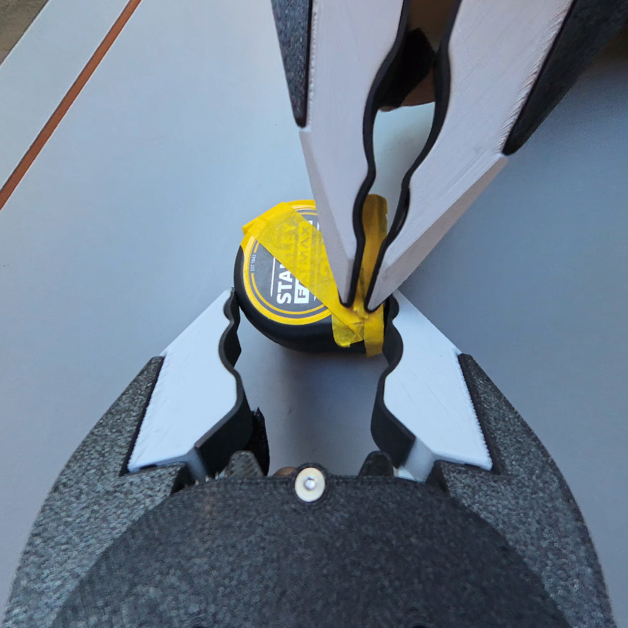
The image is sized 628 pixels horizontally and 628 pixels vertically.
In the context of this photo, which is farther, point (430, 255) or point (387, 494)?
point (430, 255)

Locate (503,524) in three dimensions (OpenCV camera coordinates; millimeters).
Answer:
(36, 40, 50)

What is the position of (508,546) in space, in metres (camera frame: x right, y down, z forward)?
(0.032, 0.039, 0.044)

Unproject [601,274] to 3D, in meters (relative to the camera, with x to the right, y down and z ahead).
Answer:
(0.163, -0.023, 0.149)

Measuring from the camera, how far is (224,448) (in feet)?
0.224

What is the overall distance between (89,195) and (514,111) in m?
0.331

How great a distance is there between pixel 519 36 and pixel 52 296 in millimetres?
327

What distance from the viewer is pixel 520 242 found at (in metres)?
0.163

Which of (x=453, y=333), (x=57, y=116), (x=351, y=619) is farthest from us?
(x=57, y=116)

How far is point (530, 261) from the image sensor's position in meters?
0.159

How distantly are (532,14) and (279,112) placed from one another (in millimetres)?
215

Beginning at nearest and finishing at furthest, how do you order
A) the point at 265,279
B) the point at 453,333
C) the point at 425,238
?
the point at 425,238
the point at 265,279
the point at 453,333

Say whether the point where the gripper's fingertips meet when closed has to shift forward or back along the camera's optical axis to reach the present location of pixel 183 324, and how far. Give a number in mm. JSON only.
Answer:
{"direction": "forward", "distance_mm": 44}

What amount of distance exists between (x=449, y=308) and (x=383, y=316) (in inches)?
2.44

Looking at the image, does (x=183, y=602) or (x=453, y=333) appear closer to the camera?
(x=183, y=602)

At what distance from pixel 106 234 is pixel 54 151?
144 mm

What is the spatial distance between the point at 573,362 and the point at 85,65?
54.6cm

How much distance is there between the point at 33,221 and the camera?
259 millimetres

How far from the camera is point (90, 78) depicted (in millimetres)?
302

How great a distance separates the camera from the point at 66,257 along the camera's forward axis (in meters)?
0.238

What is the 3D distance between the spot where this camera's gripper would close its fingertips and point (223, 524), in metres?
0.119

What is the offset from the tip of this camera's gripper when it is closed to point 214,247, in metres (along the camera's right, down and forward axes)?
(-0.079, -0.038, 0.056)

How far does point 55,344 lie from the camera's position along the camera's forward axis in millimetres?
216

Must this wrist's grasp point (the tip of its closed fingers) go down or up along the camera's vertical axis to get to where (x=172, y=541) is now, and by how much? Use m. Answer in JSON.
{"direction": "down", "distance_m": 0.052}

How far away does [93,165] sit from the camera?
263mm

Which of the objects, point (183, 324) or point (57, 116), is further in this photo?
point (57, 116)

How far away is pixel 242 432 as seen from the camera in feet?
0.239
